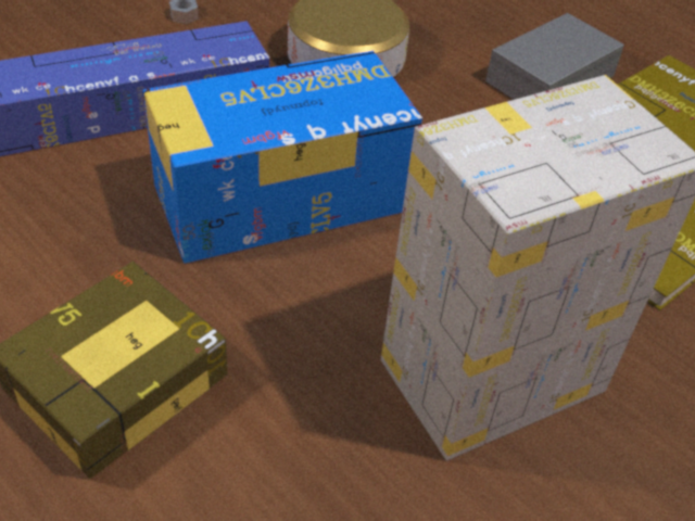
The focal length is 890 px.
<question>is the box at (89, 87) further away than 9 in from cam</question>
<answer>yes</answer>
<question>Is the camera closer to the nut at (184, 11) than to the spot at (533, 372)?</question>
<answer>no</answer>
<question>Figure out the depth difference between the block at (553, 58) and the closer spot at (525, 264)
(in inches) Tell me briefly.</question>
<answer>Roughly 11.1 in.</answer>
